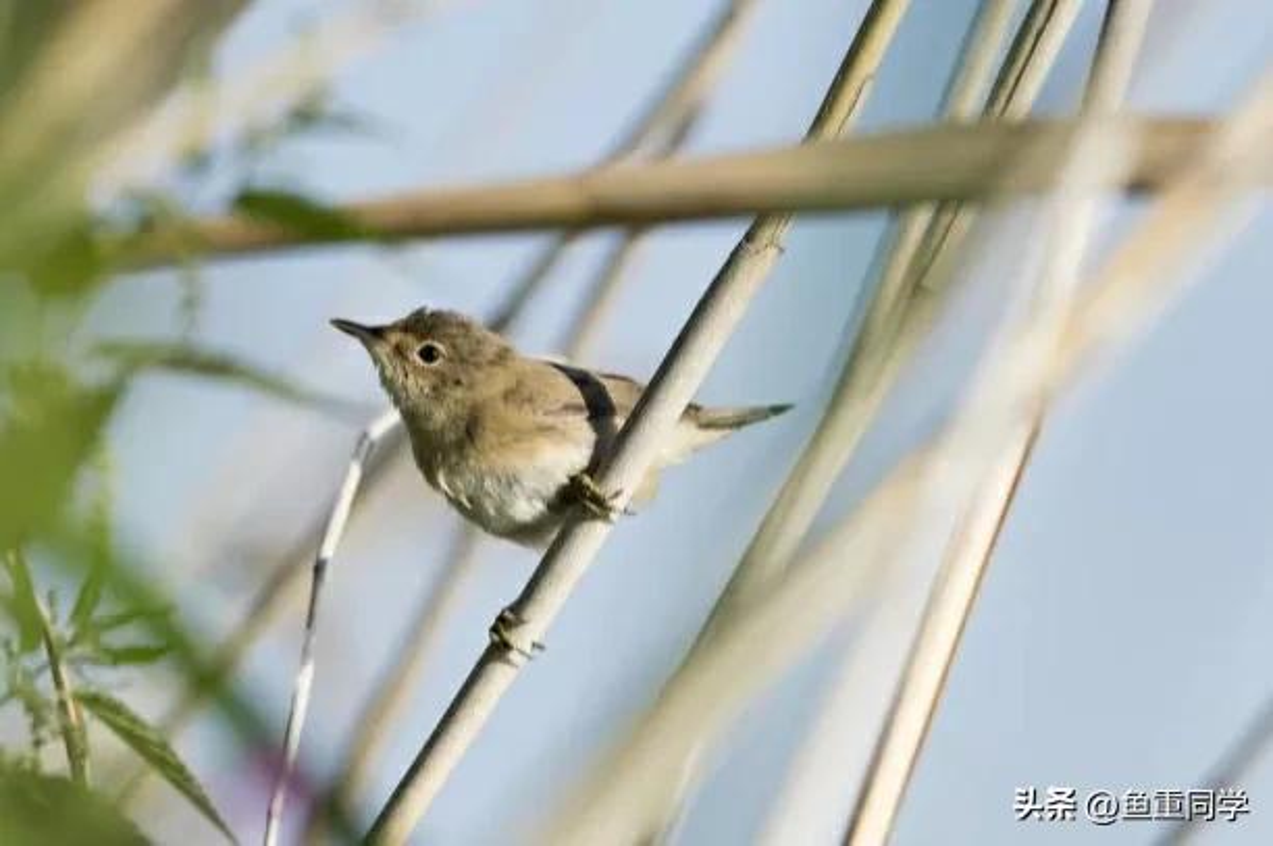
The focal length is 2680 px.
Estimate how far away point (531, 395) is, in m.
0.677
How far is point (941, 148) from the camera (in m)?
0.333
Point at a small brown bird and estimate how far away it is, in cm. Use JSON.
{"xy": [516, 420], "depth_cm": 67.3}
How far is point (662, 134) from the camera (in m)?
0.560
